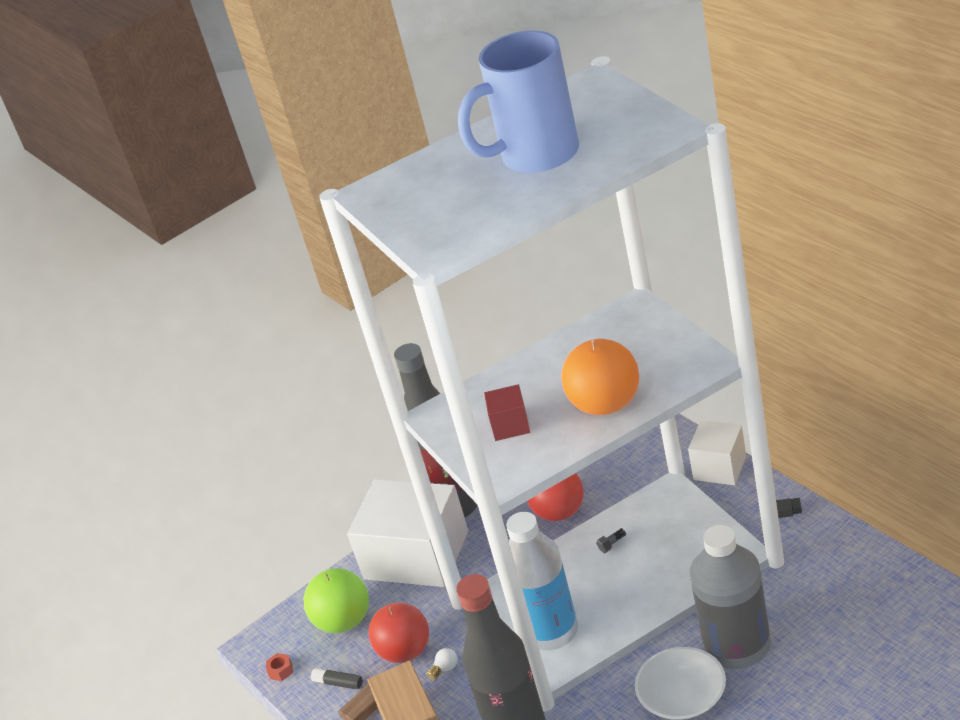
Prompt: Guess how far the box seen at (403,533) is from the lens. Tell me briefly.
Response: The depth is 1.78 meters.

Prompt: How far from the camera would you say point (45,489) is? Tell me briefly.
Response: 3.34 meters, roughly.

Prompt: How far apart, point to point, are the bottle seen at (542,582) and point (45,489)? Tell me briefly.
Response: About 1.96 meters apart.

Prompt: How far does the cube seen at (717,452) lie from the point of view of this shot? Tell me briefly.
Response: 1.81 meters or so.

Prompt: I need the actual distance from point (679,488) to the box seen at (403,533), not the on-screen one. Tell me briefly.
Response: That's roughly 0.31 meters.

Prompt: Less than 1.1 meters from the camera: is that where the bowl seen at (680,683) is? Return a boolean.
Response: False

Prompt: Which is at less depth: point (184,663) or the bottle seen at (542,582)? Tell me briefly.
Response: The bottle seen at (542,582) is closer to the camera.

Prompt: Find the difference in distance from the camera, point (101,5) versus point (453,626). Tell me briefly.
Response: About 2.05 meters.

